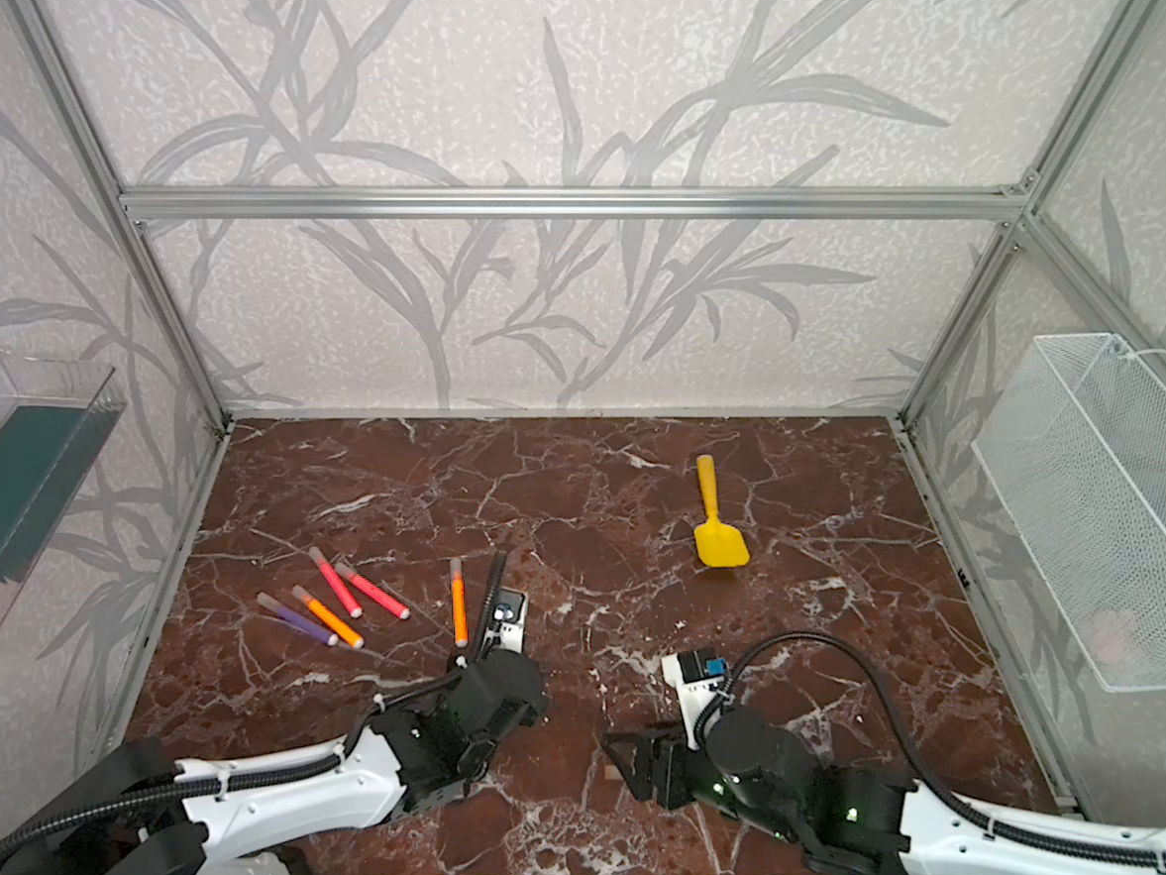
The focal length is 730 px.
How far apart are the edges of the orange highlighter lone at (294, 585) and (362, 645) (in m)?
0.13
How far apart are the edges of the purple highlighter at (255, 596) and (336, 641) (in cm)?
13.7
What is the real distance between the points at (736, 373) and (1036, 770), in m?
0.69
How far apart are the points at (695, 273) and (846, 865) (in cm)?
79.9
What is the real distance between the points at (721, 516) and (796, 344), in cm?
32.6
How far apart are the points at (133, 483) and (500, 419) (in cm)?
56.3
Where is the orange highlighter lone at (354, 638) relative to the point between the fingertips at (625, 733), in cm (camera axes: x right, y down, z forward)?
-33.7, -6.4, 17.7
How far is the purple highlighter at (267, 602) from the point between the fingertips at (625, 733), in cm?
52.1
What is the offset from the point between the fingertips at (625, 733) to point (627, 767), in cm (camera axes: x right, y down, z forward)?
-0.5, 1.3, -5.8
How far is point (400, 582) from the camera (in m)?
1.03
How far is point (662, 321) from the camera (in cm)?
115.0
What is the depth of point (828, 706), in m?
0.92
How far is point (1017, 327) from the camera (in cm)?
103.1
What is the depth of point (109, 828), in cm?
47.7
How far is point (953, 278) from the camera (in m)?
1.08
